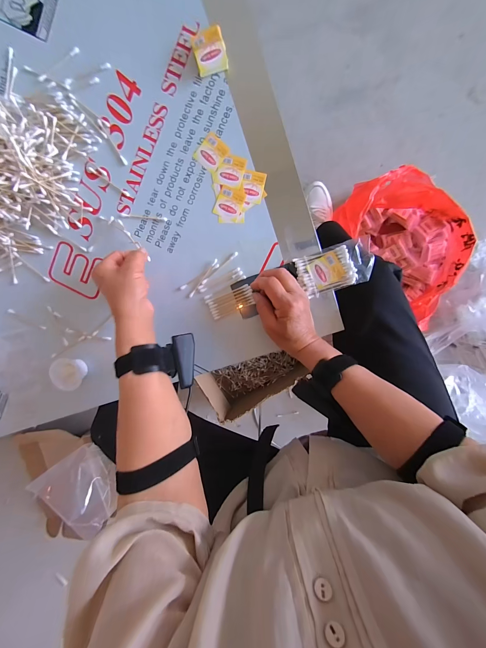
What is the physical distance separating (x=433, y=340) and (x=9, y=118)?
3.081ft

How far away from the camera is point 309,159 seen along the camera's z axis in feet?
2.61

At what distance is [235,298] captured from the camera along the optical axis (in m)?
0.42

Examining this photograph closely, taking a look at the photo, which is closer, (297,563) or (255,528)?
(297,563)

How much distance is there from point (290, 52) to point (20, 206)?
814 mm

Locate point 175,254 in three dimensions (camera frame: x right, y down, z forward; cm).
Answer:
(-10.7, -10.9, 41.4)

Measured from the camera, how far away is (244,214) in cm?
39.4

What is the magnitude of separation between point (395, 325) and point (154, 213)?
0.39 metres

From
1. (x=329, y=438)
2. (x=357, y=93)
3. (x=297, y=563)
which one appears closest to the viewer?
(x=297, y=563)

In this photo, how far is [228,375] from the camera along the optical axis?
2.824 ft

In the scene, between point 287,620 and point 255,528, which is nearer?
point 287,620

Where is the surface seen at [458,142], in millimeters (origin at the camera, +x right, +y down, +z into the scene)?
(626, -527, 759)

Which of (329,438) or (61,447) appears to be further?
(61,447)

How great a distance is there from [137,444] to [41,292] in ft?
1.09

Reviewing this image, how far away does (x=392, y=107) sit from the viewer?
74.3 centimetres

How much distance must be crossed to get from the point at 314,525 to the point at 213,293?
31.1 centimetres

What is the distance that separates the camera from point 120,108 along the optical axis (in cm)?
38.7

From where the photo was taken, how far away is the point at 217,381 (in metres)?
0.88

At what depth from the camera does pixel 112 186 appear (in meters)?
0.41

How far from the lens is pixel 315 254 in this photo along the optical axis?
38.8 centimetres

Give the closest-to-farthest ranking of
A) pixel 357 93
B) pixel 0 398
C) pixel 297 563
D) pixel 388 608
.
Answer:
1. pixel 388 608
2. pixel 297 563
3. pixel 0 398
4. pixel 357 93

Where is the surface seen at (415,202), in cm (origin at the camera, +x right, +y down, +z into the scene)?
(41.7, -29.3, 63.2)

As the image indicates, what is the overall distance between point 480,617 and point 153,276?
44.8 cm
